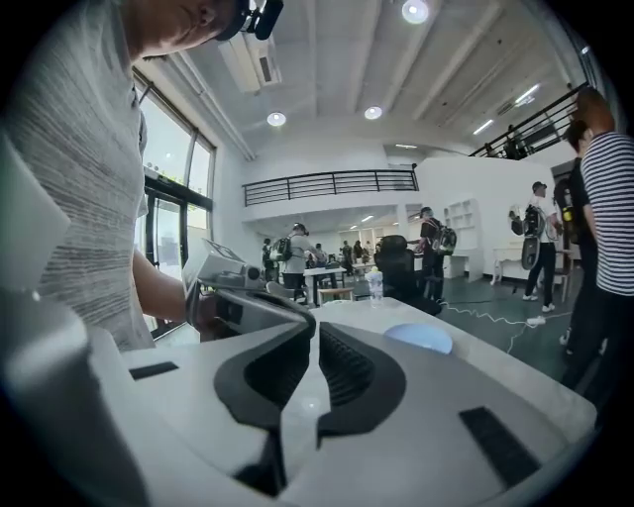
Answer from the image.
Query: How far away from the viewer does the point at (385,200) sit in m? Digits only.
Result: 4.42
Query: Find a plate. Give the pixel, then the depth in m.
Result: (419,339), 0.44 m
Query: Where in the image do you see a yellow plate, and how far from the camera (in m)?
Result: Not in frame.
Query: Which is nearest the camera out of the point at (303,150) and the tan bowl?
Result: Tan bowl not visible.
